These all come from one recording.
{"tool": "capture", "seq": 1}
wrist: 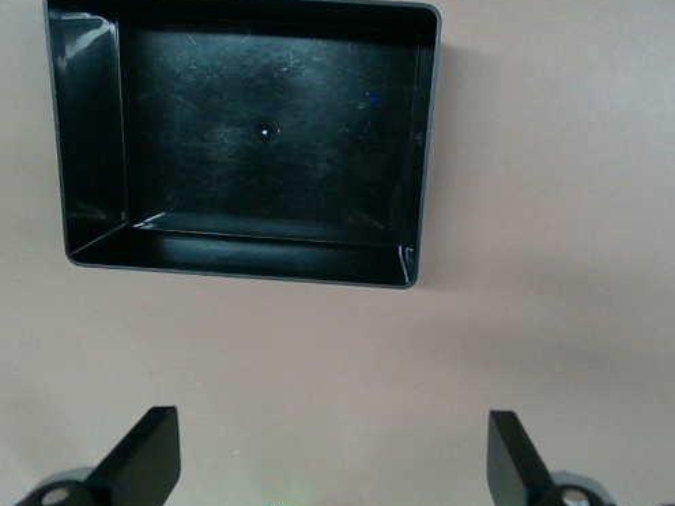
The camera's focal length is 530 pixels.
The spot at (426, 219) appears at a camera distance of 55.1 centimeters.
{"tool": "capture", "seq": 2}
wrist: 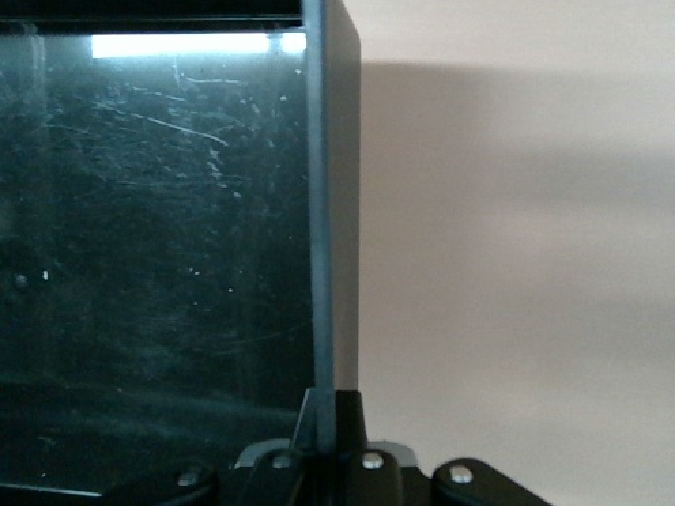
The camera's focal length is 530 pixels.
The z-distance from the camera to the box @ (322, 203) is 11.0 centimeters.
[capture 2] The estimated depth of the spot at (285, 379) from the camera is 24.0 centimeters.
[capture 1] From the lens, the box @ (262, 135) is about 54.1 centimeters away.
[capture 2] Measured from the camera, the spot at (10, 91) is 22.3 centimeters away.
